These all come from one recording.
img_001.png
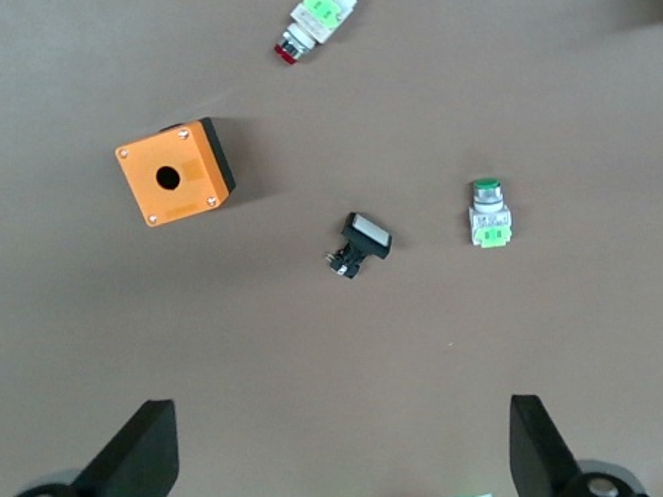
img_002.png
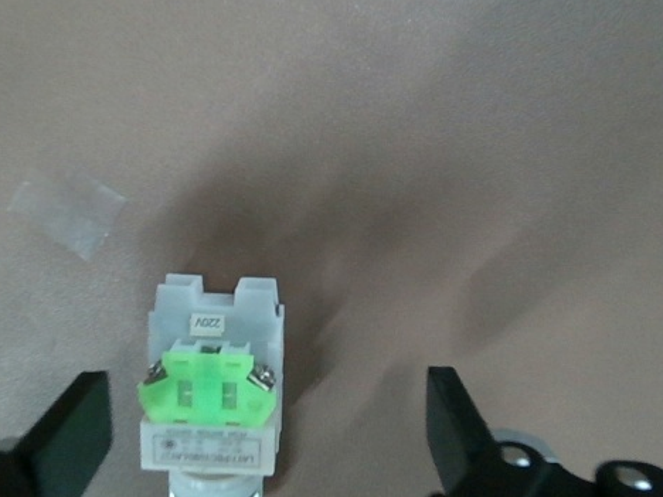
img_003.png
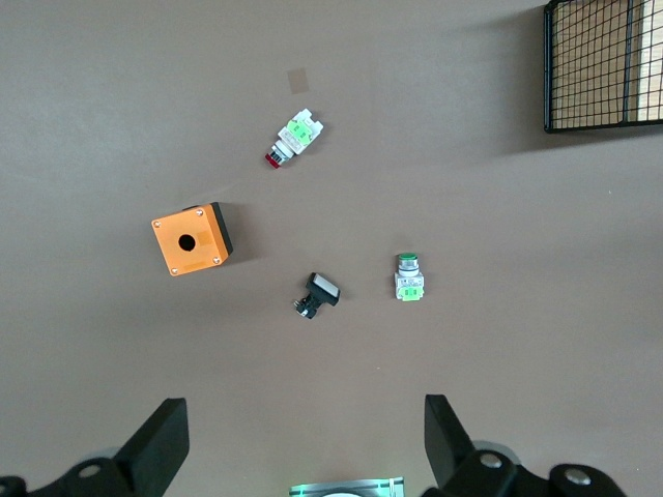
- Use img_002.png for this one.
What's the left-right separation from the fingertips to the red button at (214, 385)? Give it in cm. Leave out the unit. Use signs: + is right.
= -1.4
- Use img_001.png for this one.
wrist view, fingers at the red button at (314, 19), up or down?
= up
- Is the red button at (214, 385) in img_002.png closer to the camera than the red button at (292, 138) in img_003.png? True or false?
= true
